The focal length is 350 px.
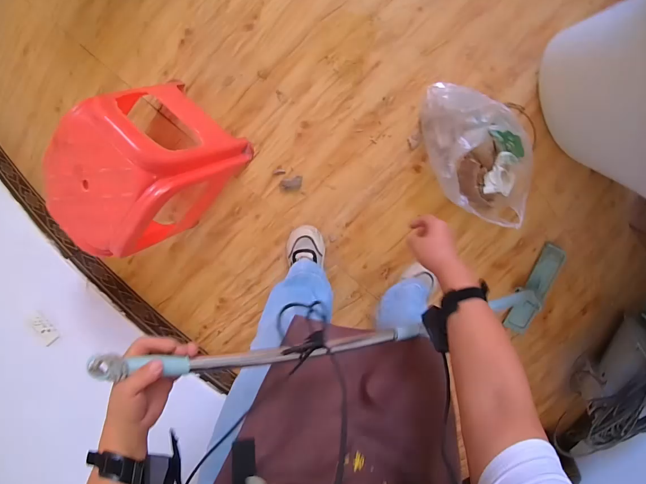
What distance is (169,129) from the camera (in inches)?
34.56

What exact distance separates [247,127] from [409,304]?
24.16 inches

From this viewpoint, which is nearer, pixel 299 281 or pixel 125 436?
pixel 125 436

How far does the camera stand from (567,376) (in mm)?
1030

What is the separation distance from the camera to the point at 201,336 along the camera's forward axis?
1.126 metres

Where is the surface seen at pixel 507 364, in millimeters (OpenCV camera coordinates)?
(211, 139, 334)

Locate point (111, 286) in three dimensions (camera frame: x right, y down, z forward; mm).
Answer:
(-707, 163, 1006)

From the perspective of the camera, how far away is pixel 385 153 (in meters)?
0.877

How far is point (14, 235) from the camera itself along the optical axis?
2.574 feet

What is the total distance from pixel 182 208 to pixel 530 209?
41.86 inches

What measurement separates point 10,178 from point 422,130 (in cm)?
143.5

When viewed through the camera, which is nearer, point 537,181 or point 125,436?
point 125,436

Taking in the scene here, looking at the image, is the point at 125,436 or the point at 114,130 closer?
the point at 125,436

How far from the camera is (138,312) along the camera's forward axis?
3.418 ft

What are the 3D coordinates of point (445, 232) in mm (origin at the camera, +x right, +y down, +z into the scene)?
(187, -12, 507)

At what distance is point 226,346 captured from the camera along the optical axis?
1134 millimetres

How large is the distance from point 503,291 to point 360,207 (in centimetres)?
55.6

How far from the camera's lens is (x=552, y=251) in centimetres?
89.9

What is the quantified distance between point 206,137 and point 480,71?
725 mm

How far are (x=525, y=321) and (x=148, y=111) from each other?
4.421 ft

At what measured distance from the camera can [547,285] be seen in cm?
94.5

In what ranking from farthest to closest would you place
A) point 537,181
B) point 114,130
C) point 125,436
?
1. point 537,181
2. point 114,130
3. point 125,436

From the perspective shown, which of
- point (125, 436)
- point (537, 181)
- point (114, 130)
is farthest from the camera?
point (537, 181)
